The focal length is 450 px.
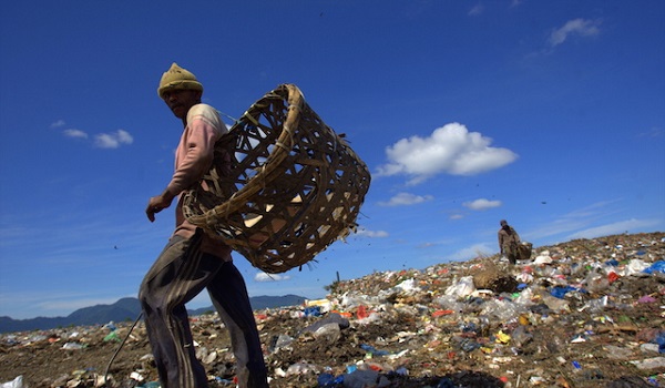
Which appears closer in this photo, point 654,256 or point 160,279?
point 160,279

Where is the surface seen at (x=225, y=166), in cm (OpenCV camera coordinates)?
(-50, -13, 210)

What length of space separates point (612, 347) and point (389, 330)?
2093 millimetres

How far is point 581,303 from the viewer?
17.8 ft

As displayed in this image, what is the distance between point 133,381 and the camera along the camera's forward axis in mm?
3711

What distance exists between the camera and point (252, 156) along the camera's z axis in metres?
2.14

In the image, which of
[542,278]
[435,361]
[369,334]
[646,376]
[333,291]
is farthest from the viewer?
[333,291]

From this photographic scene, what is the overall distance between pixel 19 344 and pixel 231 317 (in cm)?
587

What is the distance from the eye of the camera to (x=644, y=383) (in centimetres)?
257

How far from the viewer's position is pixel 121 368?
403 centimetres

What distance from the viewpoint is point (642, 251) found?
29.8ft

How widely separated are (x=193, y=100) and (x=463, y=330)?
3589mm

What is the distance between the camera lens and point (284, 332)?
5.39 meters

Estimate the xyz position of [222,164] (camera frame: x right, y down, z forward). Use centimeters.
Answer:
(-51, -14, 209)

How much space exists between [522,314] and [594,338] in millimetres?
1020

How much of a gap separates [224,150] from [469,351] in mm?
2883

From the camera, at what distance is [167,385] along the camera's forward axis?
1918 mm

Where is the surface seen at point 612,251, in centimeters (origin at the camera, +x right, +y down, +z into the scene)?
(599, 122, 966)

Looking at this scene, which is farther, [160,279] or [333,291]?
[333,291]

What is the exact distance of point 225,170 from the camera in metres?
2.11

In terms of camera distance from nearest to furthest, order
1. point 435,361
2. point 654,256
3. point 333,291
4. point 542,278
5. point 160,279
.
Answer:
1. point 160,279
2. point 435,361
3. point 542,278
4. point 654,256
5. point 333,291

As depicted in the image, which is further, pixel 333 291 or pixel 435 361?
pixel 333 291

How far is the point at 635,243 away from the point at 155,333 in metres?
11.5
